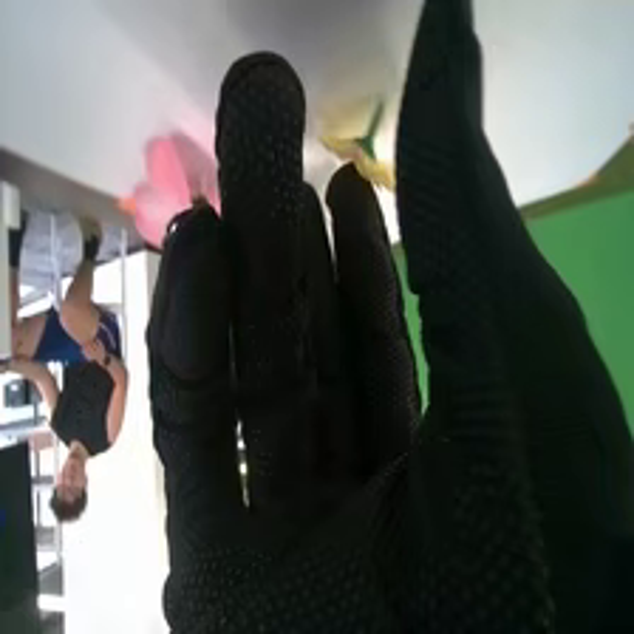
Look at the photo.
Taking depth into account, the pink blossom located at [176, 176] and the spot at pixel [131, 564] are 3134 mm apart.
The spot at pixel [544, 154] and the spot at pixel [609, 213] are 190 mm apart.
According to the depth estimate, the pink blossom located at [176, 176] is 169 mm from the camera.
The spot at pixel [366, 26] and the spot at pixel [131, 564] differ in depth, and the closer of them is the spot at pixel [366, 26].
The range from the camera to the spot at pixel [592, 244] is 345 mm.
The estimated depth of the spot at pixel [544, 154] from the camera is 224 mm.
